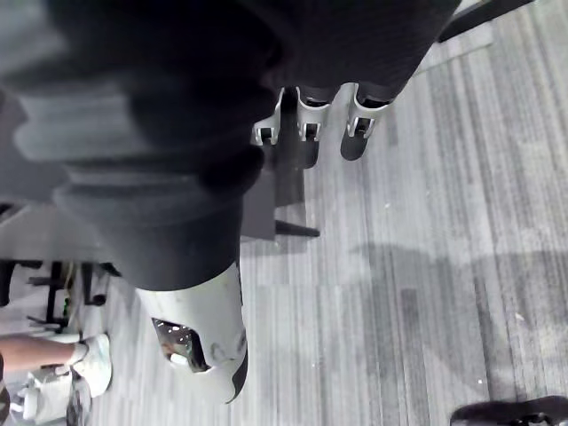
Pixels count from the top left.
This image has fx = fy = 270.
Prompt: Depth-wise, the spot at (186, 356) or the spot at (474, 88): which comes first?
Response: The spot at (186, 356)

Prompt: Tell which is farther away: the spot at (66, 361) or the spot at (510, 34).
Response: The spot at (66, 361)

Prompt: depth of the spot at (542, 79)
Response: ~0.532 meters

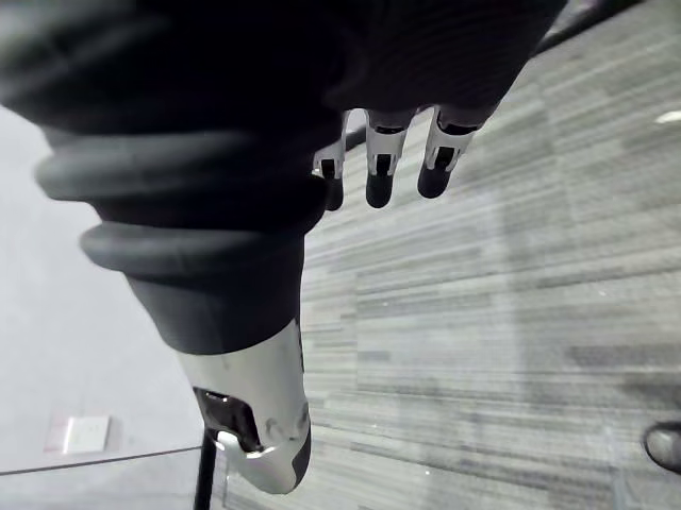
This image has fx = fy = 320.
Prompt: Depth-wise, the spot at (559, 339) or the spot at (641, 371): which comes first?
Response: The spot at (641, 371)

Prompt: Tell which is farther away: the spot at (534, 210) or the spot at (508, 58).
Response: The spot at (534, 210)

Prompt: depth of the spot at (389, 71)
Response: ~0.061 meters

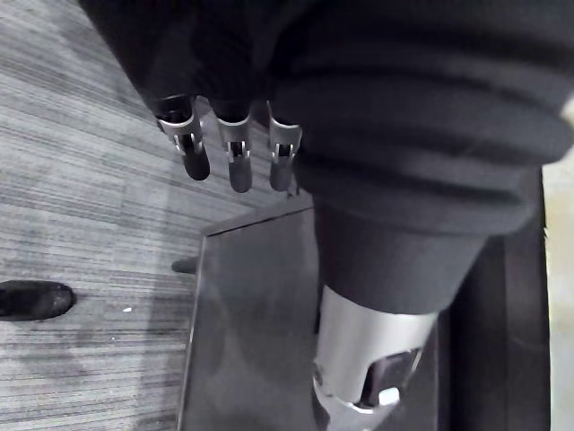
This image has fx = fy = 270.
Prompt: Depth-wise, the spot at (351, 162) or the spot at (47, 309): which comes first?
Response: The spot at (351, 162)

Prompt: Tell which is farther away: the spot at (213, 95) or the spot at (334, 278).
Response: The spot at (334, 278)

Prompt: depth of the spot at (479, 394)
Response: ~0.118 meters

